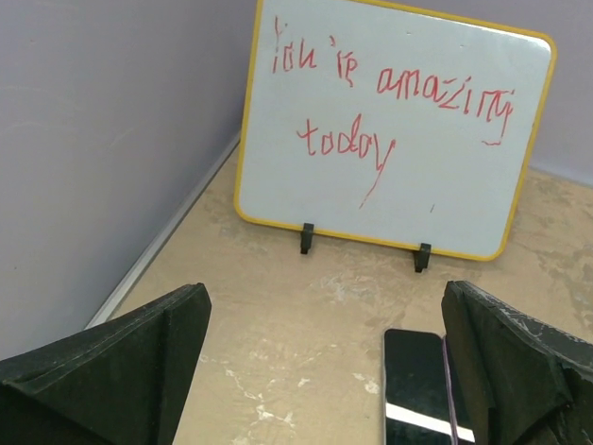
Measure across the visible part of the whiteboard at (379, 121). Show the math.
True size ≈ 34.4 cm
Edge pixels: (247, 99), (531, 148)
Apparent size = √((531 - 247)² + (148 - 99)²) = 288 px
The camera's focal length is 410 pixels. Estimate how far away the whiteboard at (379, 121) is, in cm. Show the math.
Depth = focal length · true size / apparent size = 410 · 34.4 / 288 = 49.0 cm
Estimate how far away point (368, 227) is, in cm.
51.0
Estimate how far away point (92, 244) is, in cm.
42.0
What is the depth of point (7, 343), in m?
0.350
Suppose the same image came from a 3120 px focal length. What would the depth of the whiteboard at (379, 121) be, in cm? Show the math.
Depth = focal length · true size / apparent size = 3120 · 34.4 / 288 = 372.7 cm
